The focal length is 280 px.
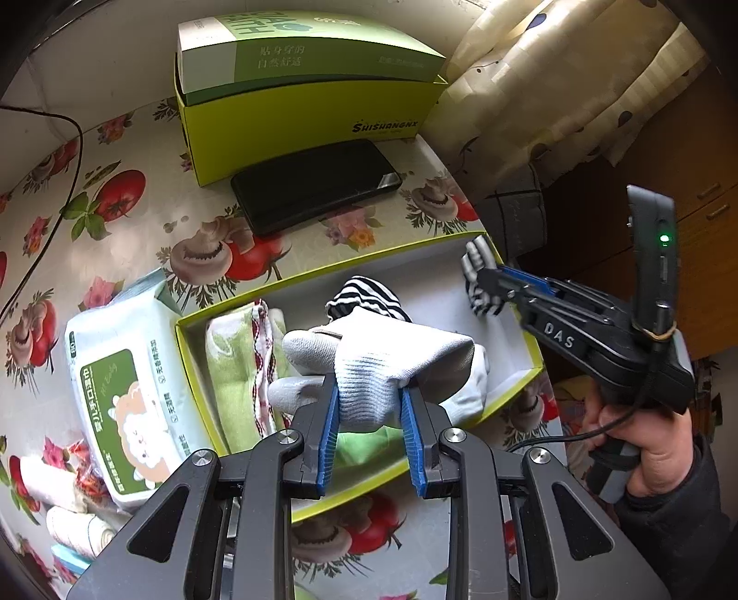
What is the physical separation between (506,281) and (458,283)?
79 millimetres

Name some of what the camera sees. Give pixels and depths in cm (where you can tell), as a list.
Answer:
- green towel [230,365]: 16.3 cm
- yellow-green tray [369,267]: 22.4 cm
- black phone [318,185]: 24.6 cm
- striped sock [369,291]: 19.7 cm
- curtain [553,83]
- green box [300,106]: 19.3 cm

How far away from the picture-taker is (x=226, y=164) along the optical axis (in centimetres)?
21.3

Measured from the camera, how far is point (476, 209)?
1.714 feet

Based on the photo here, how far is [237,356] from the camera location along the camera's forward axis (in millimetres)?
164

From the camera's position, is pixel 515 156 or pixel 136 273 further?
pixel 515 156

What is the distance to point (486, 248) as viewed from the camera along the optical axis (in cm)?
22.1

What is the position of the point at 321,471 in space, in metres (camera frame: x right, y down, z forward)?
(-0.013, 0.045, 0.070)

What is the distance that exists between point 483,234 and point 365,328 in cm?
19.3

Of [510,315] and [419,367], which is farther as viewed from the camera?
[510,315]

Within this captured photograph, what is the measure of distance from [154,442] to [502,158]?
496 millimetres

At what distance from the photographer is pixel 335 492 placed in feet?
0.558

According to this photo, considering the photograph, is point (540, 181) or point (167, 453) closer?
point (167, 453)

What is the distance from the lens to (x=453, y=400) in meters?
0.189

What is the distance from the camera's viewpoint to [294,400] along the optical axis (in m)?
0.133

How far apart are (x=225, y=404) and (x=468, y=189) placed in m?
0.436

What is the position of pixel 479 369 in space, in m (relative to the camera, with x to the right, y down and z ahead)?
(0.083, 0.044, 0.195)

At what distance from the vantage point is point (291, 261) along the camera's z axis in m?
0.228
